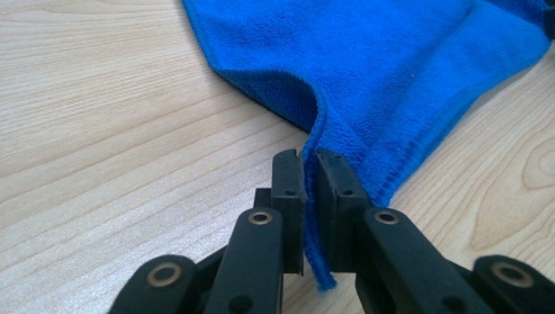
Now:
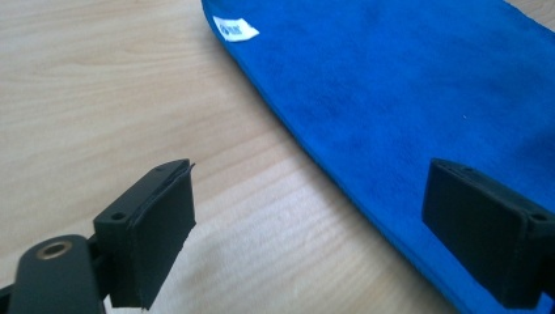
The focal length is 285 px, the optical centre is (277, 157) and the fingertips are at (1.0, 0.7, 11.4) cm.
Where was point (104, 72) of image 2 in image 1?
[74, 20]
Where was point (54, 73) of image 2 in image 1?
[17, 19]
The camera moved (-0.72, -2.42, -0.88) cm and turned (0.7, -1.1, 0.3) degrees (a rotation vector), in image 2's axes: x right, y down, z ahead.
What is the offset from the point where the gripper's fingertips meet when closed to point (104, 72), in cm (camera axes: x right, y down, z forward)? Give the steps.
Same point in image 1: (74, 20)
Lens distortion: small
With the camera's turn undone = (74, 20) rotated by (-0.7, 1.1, -0.3) degrees = (83, 27)
Shift in y = 27 - 72 = -45 px
Pixels from centre = 27 - 157 = -130 px
Depth = (focal length * move down - pixels from centre * move ahead) / shift = (285 * (-2.42) - (-130) * (-0.88)) / (-45) = (-689.7 - 114.4) / (-45) = -804.1 / (-45) = 17.9 cm
Right of the camera = (x - centre x) * depth / focal length = (104 - 277) * 17.9 / 285 = -10.9 cm
Down from the camera = (y - centre y) * depth / focal length = (72 - 157) * 17.9 / 285 = -5.3 cm
From the fingertips = (right, down, depth) - fingertips = (-10.9, -5.3, 17.9) - (1.0, 0.7, 11.4) = (-11.9, -6.0, 6.5) cm
Between the fingers? no
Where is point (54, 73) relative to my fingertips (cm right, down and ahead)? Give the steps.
Same point in image 1: (17, 19)
Lens distortion: small
With the camera's turn undone = (17, 19) rotated by (-0.7, 1.1, -0.3) degrees = (28, 27)
Shift in y = 27 - 73 = -46 px
Pixels from centre = 27 - 157 = -130 px
Depth = (focal length * move down - pixels from centre * move ahead) / shift = (285 * (-2.42) - (-130) * (-0.88)) / (-46) = (-689.7 - 114.4) / (-46) = -804.1 / (-46) = 17.5 cm
Right of the camera ≈ -13.9 cm
Down from the camera ≈ -5.2 cm
From the fingertips = (right, down, depth) - fingertips = (-13.9, -5.2, 17.5) - (1.0, 0.7, 11.4) = (-14.9, -5.9, 6.1) cm
Between the fingers? no
